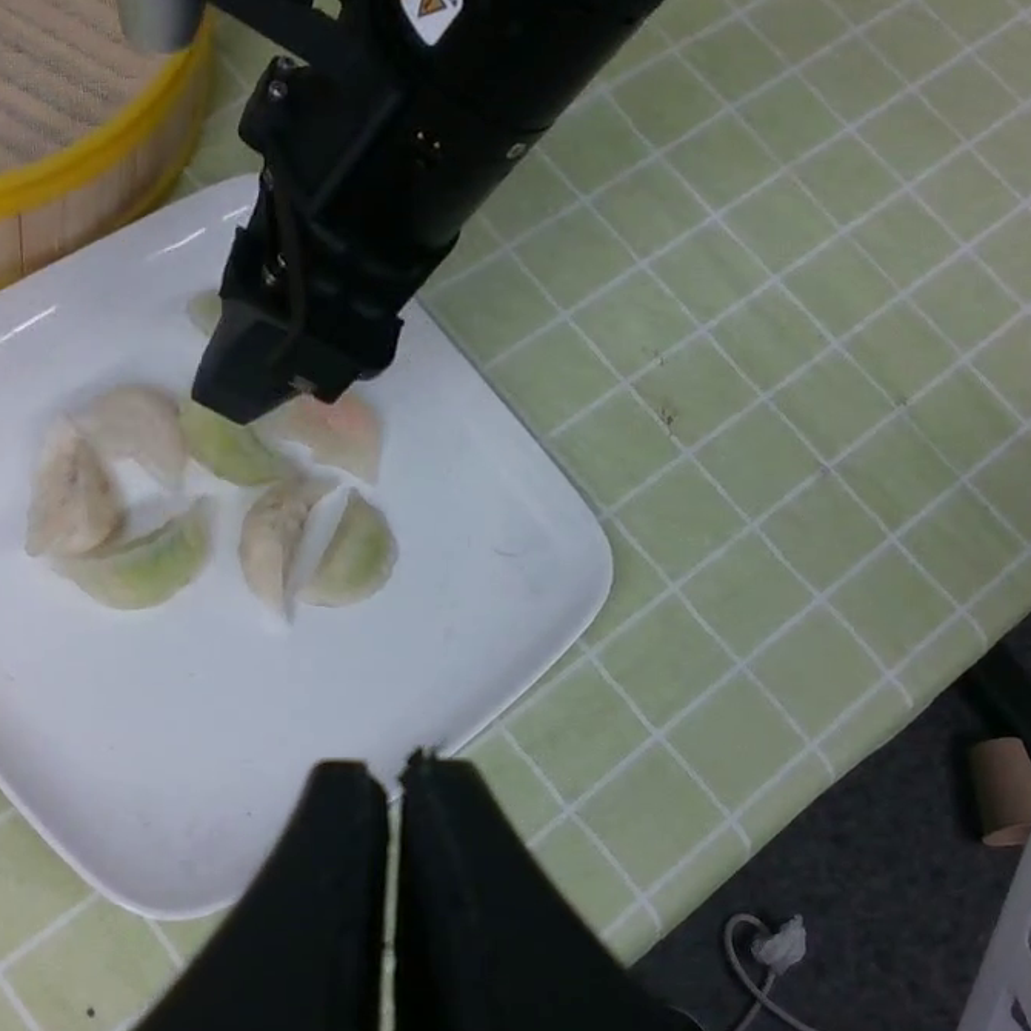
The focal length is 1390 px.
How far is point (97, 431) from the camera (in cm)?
51.8
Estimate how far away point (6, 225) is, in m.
0.50
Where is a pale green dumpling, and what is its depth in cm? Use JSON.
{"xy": [133, 573], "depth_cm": 49.4}
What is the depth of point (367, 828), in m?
0.10
